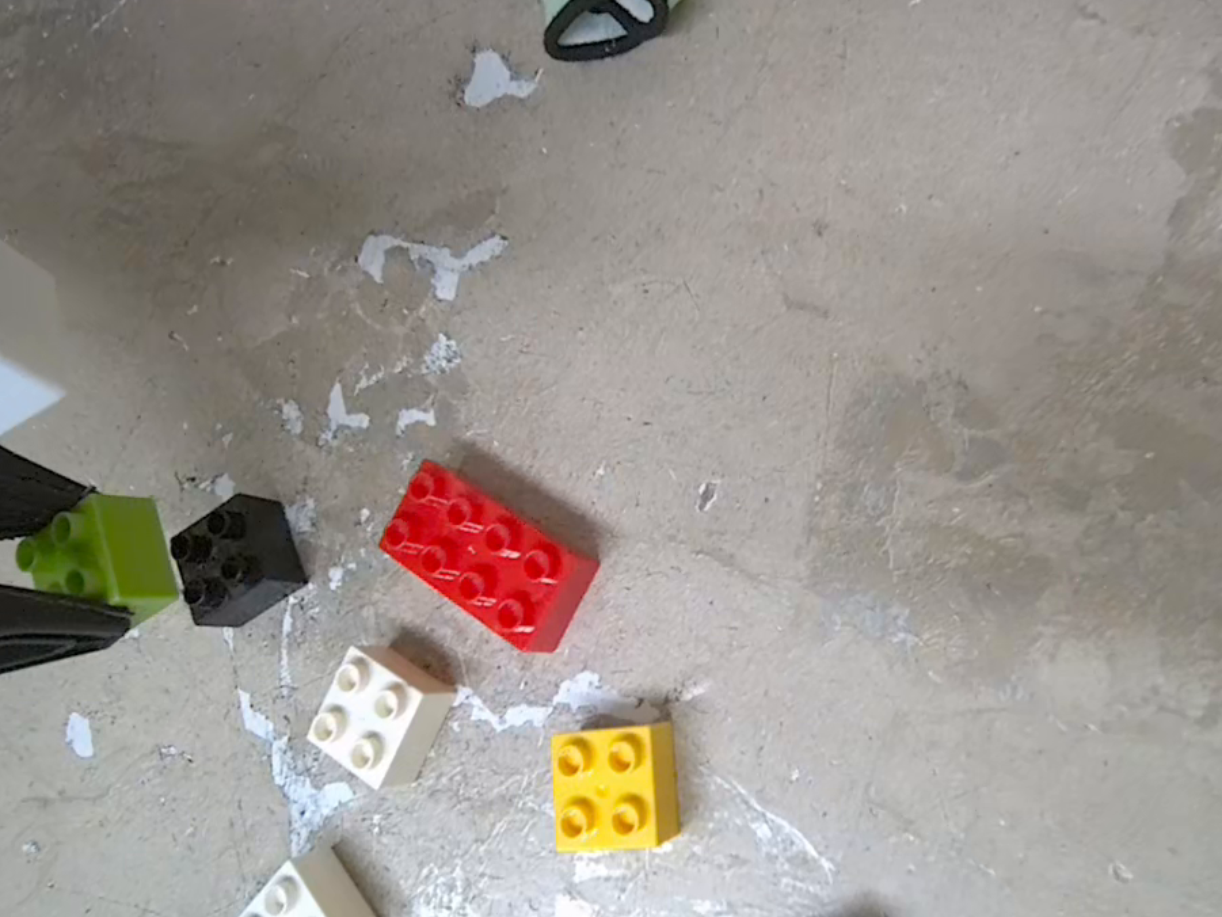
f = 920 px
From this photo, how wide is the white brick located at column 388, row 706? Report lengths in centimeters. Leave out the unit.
3.7
